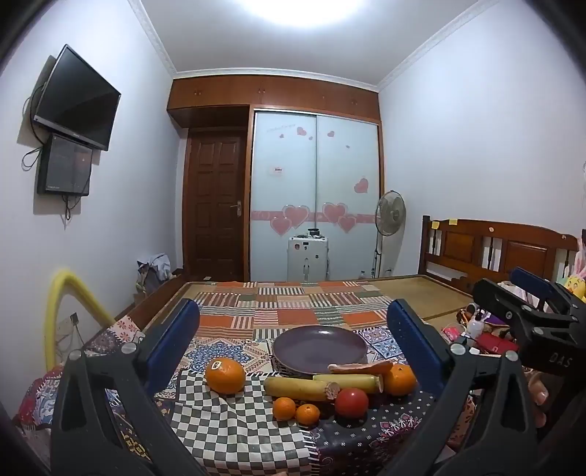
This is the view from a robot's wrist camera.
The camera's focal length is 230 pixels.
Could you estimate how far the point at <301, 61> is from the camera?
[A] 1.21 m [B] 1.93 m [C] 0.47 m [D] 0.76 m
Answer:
B
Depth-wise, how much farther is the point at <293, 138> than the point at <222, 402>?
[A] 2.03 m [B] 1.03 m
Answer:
A
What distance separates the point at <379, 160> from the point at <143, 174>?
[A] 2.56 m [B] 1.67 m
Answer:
A
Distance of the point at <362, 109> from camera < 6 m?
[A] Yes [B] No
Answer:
A
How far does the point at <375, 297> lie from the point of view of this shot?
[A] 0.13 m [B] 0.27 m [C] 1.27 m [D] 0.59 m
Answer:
C
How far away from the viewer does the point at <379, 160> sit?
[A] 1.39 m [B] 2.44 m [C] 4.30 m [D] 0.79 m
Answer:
B
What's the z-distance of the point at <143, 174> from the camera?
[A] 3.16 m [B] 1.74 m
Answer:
B
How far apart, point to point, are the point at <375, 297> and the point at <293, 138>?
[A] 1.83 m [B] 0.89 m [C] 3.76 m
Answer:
A
